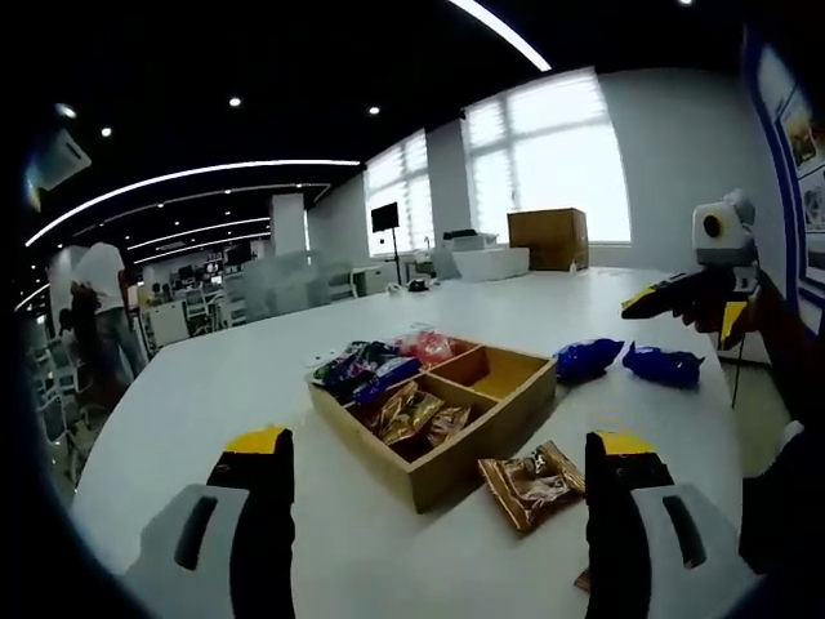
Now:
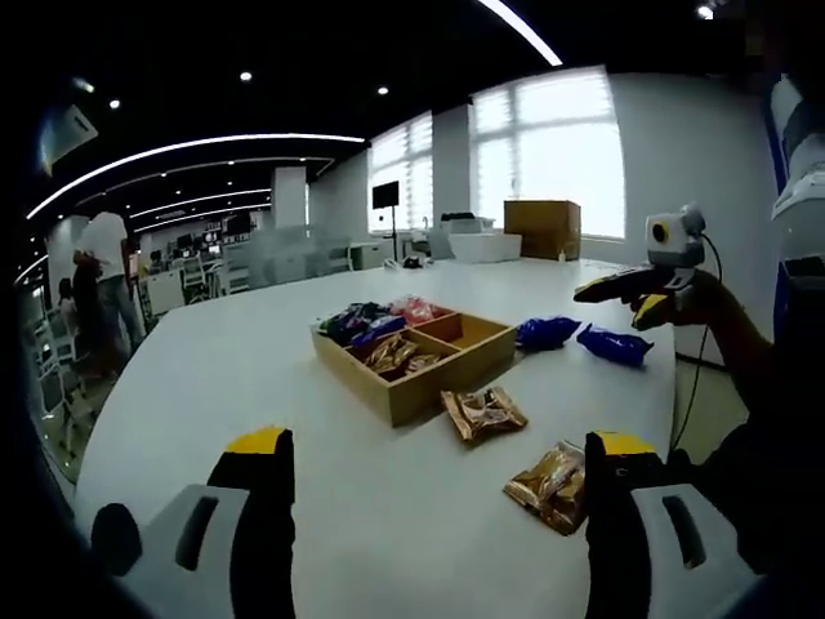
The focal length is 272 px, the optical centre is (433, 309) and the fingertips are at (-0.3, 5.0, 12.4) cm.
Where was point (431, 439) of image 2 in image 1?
[470, 525]
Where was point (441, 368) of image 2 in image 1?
[476, 431]
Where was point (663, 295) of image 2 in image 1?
[741, 303]
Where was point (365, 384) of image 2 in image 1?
[376, 458]
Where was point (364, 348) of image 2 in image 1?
[370, 404]
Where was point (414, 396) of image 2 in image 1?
[442, 472]
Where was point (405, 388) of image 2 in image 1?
[430, 467]
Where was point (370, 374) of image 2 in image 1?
[383, 451]
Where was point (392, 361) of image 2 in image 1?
[409, 423]
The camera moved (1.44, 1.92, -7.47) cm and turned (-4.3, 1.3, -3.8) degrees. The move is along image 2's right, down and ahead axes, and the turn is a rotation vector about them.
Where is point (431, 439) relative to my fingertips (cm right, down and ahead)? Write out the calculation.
Same point in image 1: (470, 525)
Lens distortion: too large to triangulate
Depth by eye ≈ 22.3 cm
Right of the camera ≈ -0.2 cm
Down from the camera ≈ 11.5 cm
From the fingertips = (right, down, depth) − fingertips = (-0.2, 11.5, 22.3) − (-0.3, 5.0, 12.4) = (0.1, 6.5, 9.9) cm
Would closing now pinch that exact spot? no
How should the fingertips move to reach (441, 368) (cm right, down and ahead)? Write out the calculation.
Same point in image 1: (476, 431)
Lens distortion: too large to triangulate
Depth by eye ≈ 26.5 cm
Right of the camera = (x − centre x) × depth / focal length = (441 − 433) × 26.5 / 272 = 0.8 cm
Down from the camera = (y − centre y) × depth / focal length = (368 − 309) × 26.5 / 272 = 5.7 cm
From the fingertips = (right, down, depth) − fingertips = (0.8, 5.7, 26.5) − (-0.3, 5.0, 12.4) = (1.1, 0.7, 14.1) cm
Would closing now pinch that exact spot? no
